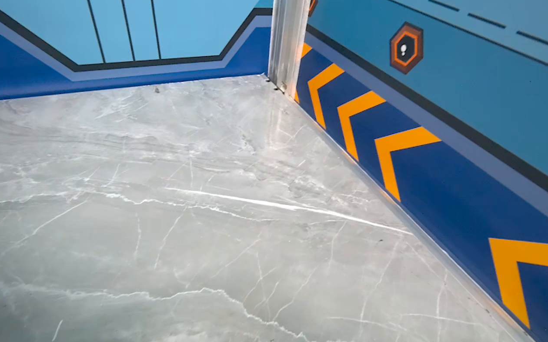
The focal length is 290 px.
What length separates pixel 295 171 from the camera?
12.35 inches

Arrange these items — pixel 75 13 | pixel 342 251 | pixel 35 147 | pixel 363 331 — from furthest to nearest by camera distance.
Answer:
pixel 75 13 → pixel 35 147 → pixel 342 251 → pixel 363 331

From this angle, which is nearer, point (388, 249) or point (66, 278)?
point (66, 278)

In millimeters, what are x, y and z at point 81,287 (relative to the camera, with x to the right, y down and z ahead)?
(-130, 74, 196)

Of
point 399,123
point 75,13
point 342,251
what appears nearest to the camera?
point 342,251

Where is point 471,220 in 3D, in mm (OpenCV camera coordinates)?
(199, 48, 288)

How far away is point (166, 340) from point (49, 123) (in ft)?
0.893

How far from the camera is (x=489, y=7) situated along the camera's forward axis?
24.9cm

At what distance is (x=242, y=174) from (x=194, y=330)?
5.88 inches

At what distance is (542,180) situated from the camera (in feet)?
0.763

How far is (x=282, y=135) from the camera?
362 millimetres

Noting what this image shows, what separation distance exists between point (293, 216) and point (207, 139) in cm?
13.8

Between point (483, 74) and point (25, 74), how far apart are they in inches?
20.03

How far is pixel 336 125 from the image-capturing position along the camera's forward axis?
449mm

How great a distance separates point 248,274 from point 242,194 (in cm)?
8.2

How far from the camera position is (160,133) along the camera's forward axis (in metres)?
0.334

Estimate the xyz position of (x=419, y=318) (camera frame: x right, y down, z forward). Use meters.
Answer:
(0.106, 0.101, 0.205)

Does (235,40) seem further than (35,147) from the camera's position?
Yes

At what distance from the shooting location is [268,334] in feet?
0.609

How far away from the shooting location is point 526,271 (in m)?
0.251

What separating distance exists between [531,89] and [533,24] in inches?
1.73

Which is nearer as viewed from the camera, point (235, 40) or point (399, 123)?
point (399, 123)

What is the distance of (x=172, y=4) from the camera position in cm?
41.5
